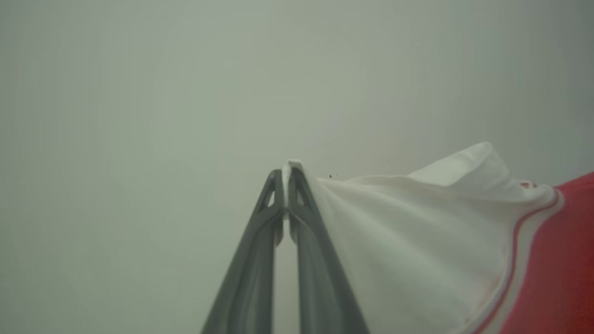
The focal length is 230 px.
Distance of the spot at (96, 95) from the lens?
It's about 373 mm away.
